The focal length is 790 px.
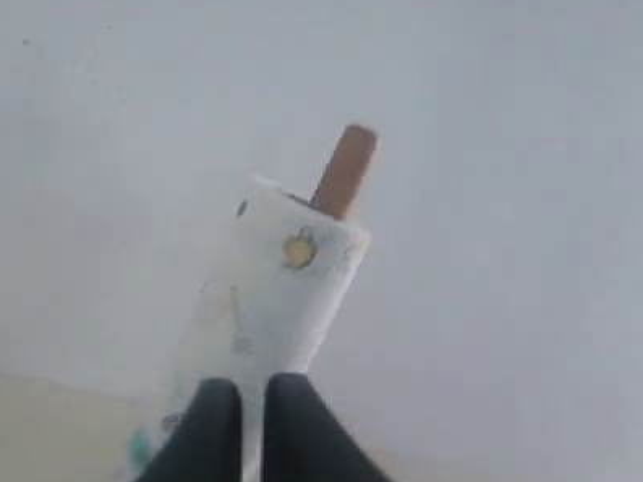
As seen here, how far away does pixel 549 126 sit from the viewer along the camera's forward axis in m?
0.80

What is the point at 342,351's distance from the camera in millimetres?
830

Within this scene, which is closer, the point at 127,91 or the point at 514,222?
the point at 127,91

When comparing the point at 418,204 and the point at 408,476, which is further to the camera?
the point at 408,476

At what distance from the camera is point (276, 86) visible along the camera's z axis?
67.5 cm

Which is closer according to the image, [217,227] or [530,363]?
[217,227]

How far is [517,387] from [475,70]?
0.39m

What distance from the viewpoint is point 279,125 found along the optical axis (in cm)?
69.0

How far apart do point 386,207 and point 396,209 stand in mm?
11

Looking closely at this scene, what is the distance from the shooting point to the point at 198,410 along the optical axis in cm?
9.9

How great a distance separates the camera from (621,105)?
827mm

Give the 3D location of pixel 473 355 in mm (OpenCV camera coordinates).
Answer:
(167, 127, 900)

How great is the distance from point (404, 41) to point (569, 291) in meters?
0.37

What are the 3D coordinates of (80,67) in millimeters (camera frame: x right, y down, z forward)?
(-186, -134, 605)

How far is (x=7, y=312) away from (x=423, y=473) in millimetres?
520

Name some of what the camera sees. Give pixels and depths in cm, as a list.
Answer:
- paper towel roll (279, 295): 43.3 cm

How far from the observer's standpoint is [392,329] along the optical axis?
2.780ft

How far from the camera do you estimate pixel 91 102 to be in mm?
619
